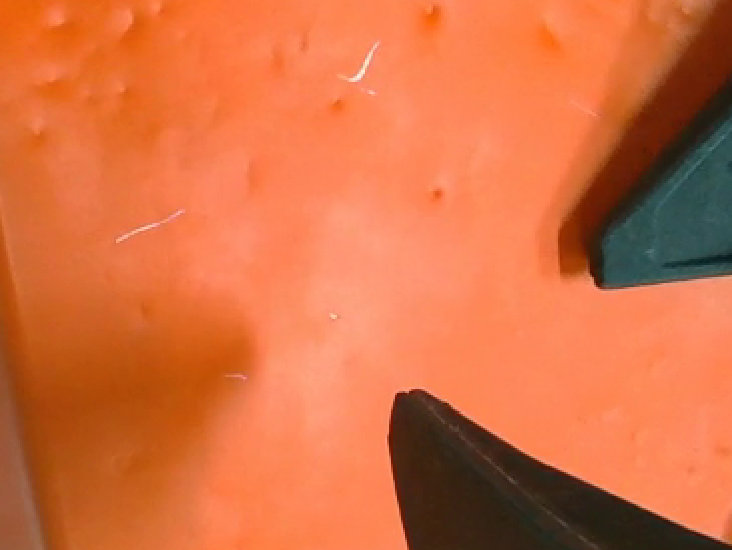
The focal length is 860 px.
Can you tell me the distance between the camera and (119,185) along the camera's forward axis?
0.144 meters

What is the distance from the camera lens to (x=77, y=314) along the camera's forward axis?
0.144 metres

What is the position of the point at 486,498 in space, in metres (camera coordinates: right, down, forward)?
(0.014, 0.027, 0.107)

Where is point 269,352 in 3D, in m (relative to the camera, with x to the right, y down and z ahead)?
(-0.019, 0.015, 0.165)

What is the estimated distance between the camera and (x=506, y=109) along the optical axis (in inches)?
7.31

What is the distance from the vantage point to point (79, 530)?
0.151 m

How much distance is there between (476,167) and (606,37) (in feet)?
0.134

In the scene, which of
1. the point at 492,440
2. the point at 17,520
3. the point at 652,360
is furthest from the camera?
the point at 652,360

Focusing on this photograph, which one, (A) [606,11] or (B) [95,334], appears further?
(A) [606,11]

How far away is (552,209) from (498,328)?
0.091 feet

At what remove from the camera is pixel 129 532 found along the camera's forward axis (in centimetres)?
15.6

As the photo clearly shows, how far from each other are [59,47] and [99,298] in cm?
4.3

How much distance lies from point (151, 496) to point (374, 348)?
0.053 meters

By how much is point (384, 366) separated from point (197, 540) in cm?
5.1

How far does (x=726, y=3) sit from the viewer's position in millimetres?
211

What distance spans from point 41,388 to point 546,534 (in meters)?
0.090

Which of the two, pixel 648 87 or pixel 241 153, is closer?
pixel 241 153

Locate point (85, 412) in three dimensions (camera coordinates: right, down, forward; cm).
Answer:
(-5.0, 2.5, 14.8)

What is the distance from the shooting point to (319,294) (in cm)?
16.9

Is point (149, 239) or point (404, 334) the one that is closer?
point (149, 239)

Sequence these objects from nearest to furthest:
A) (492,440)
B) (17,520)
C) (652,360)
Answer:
1. (492,440)
2. (17,520)
3. (652,360)

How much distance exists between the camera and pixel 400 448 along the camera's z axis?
0.146 meters

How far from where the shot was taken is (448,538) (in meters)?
0.121
